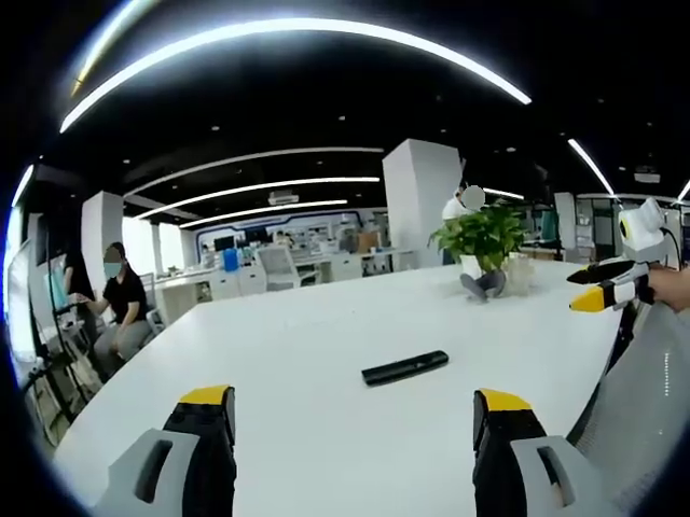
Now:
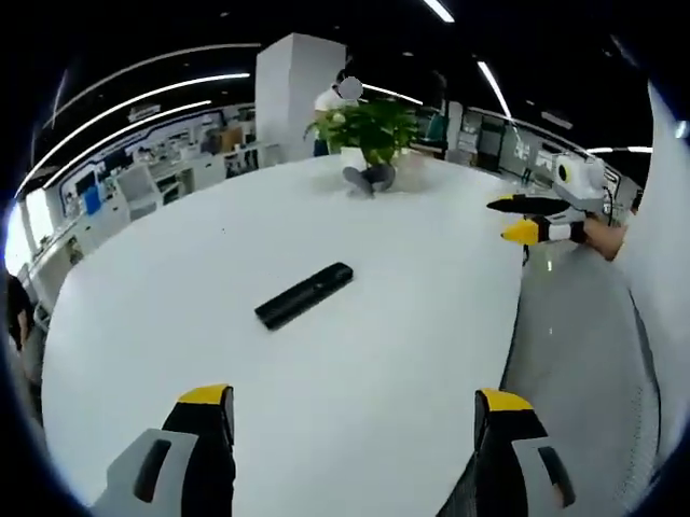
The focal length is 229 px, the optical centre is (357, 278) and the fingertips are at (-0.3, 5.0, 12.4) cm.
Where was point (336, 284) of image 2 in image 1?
[433, 365]
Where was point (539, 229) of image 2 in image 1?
[604, 293]
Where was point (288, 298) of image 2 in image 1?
[390, 368]
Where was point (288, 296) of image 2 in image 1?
[391, 367]
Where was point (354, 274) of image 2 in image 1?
[449, 360]
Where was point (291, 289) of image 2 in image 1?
[394, 363]
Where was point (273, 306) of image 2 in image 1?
[376, 371]
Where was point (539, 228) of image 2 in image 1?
[604, 292]
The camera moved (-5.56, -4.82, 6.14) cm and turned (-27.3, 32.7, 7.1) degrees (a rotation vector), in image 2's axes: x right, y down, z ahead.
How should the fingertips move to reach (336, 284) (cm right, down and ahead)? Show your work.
In image 1: (433, 365)
Lens distortion: too large to triangulate
Depth by eye ≈ 31.7 cm
Right of the camera = (x − centre x) × depth ÷ focal length = (336 − 357) × 31.7 ÷ 229 = -2.9 cm
Down from the camera = (y − centre y) × depth ÷ focal length = (284 − 278) × 31.7 ÷ 229 = 0.8 cm
Offset = (right, down, depth) − fingertips = (-2.9, 0.8, 31.7) − (-0.3, 5.0, 12.4) = (-2.6, -4.2, 19.3) cm
Between the fingers? no
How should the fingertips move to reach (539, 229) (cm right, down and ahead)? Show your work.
In image 1: (604, 293)
Lens distortion: too large to triangulate
Depth by eye ≈ 20.1 cm
Right of the camera ≈ 21.4 cm
Down from the camera ≈ -5.7 cm
Offset = (right, down, depth) − fingertips = (21.4, -5.7, 20.1) − (-0.3, 5.0, 12.4) = (21.7, -10.7, 7.7) cm
Between the fingers? no
